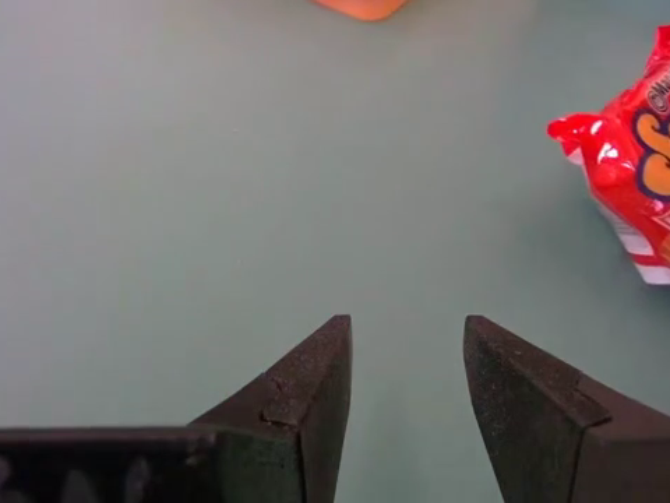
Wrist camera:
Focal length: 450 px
Input: Point column 538, row 48 is it farther from camera than point column 55, row 331? Yes or no?
Output: Yes
Input: From where this photo was taken, how far away is point column 641, row 165? In cm, please. A rough figure will do.
Output: 15 cm
Input: Who's closer to the camera, point column 129, row 356 or point column 416, row 270?
Output: Point column 129, row 356
Input: Quick one: depth of point column 599, row 361? In cm, please. A rough figure will do.
Output: 16 cm
Input: For this image, is point column 97, row 310 less than 7 cm away from the camera? Yes or no?
Output: No
Input: If I drew a straight line from point column 416, row 270 to point column 55, row 331, how long would it be? In cm, please. A rough figure will do.
Output: 13 cm
